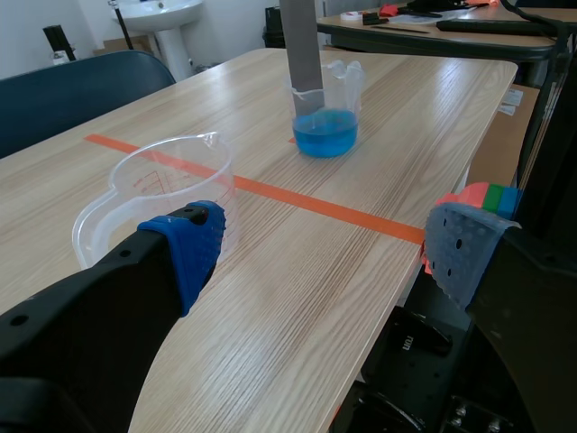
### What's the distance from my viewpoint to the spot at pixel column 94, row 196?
413 mm

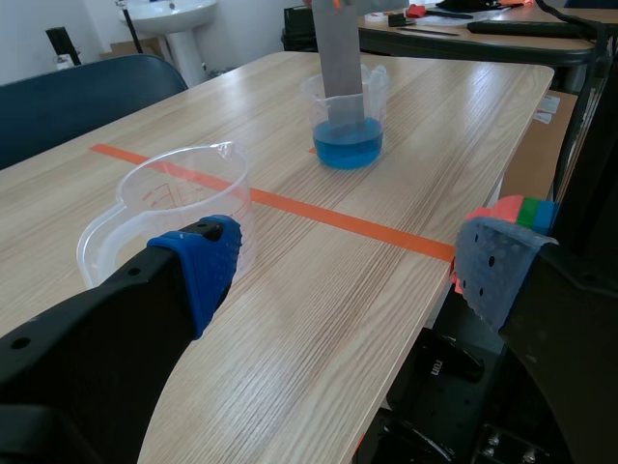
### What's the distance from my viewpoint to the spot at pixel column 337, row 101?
370 mm

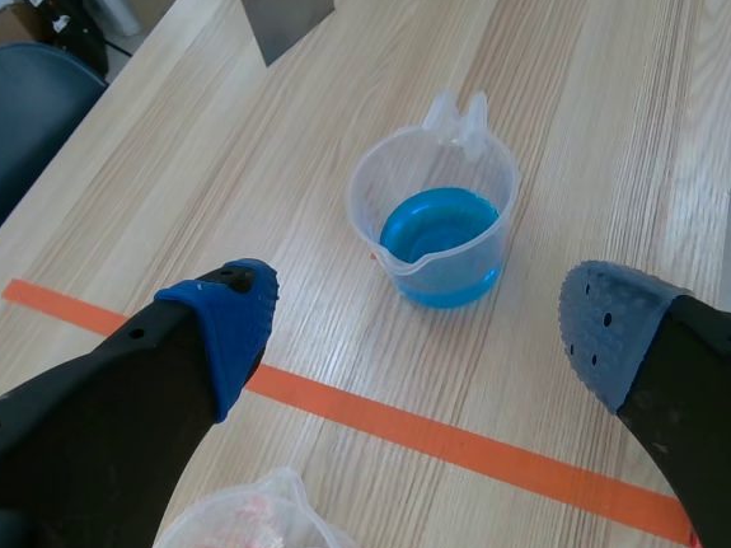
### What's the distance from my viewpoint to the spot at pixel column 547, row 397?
284 mm

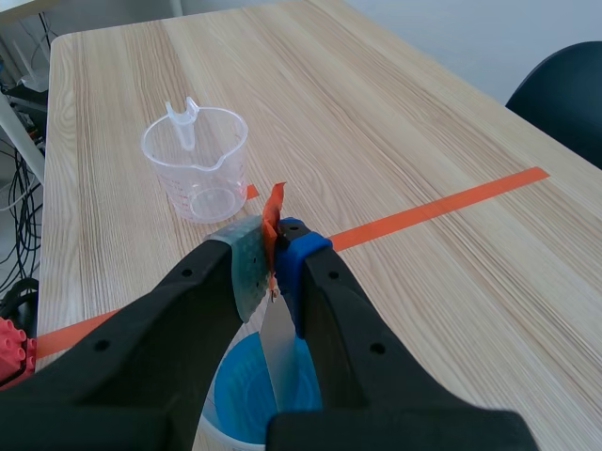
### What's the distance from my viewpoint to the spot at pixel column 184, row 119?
368 mm

